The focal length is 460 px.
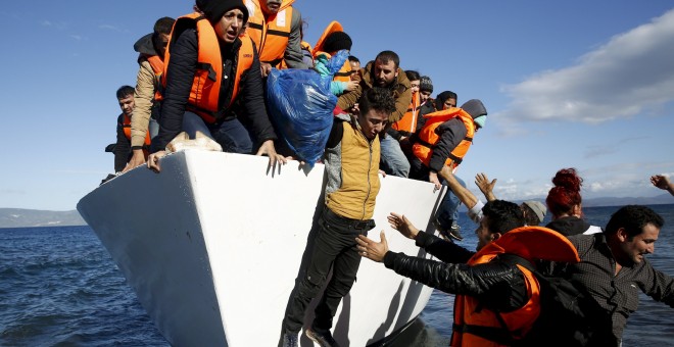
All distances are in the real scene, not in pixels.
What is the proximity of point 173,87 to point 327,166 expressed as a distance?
108cm

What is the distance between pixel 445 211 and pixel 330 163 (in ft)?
8.24

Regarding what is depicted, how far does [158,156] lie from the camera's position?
7.88 ft

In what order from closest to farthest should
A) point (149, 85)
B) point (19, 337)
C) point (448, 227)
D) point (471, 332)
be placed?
point (471, 332), point (149, 85), point (448, 227), point (19, 337)

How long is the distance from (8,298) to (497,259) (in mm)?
10924

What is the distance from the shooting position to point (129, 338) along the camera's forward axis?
6422mm

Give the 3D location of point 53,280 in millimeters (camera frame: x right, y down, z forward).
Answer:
(-7556, 2845, 12375)

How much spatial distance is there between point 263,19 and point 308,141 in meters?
1.29

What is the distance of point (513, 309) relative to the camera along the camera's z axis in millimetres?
2113

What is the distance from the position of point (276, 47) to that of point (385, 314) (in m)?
2.72

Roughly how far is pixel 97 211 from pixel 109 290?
8.18 metres

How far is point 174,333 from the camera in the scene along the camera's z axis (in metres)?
3.43

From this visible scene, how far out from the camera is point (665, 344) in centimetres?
576

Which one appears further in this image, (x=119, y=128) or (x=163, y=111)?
(x=119, y=128)

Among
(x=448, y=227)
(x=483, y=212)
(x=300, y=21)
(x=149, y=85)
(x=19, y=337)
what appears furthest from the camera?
(x=19, y=337)

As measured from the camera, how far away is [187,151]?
7.48 feet

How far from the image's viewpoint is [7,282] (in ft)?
40.2

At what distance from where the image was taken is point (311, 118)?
2.85 meters

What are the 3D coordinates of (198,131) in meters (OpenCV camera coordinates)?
(-0.84, -0.26, 2.81)

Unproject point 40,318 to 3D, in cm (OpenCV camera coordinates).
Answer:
(-482, 237, 755)

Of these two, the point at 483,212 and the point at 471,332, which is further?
the point at 483,212

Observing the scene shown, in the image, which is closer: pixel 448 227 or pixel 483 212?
pixel 483 212

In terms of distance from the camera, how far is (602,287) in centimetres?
259
